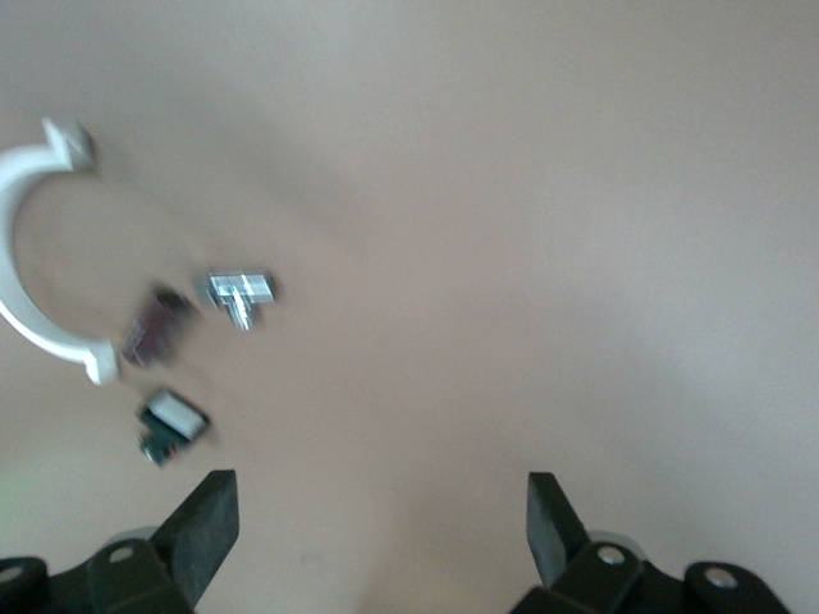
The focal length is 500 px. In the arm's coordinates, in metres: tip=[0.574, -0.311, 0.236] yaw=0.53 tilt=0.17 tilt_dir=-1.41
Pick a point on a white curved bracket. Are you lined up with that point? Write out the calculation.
White curved bracket: at (67, 154)
Spot straight below the gripper: (418, 319)
Error right in the image: about -0.250 m
Error up in the image: about 0.130 m
Image right, in the arm's axes = (cos(yaw), sin(yaw)) = (cos(0.53), sin(0.53)) = (0.863, 0.506)
Image up, in the arm's axes = (-sin(yaw), cos(yaw)) = (-0.506, 0.863)
Move = error right * image right + error up * image up = -0.250 * (0.863, 0.506) + 0.130 * (-0.506, 0.863) = (-0.282, -0.014) m
Goal = tip + move = (0.574, -0.311) + (-0.282, -0.014) = (0.292, -0.325) m
Distance to move = sqrt((-0.282)^2 + (-0.014)^2) = 0.282 m
Lined up (within 0.02 m)? 0.282 >= 0.02, so no
